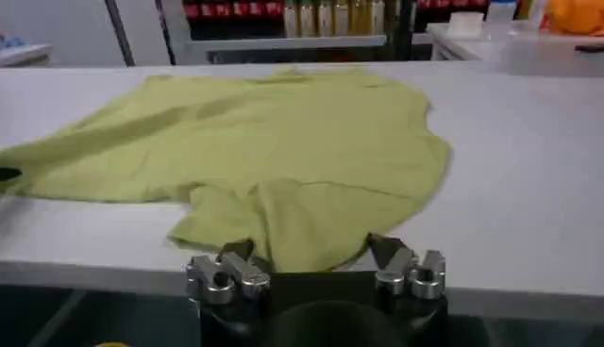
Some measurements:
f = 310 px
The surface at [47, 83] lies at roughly 64.7 cm from the camera.
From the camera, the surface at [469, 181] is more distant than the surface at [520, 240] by 6.5 cm.
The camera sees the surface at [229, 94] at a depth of 48.6 cm.
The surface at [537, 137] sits 36.5 cm from the camera.
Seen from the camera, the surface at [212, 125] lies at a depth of 39.9 cm.
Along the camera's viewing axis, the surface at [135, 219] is 26.0 cm out.
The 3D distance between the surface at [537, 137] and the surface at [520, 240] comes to 20.3 cm.
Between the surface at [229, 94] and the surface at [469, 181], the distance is 36.2 cm.
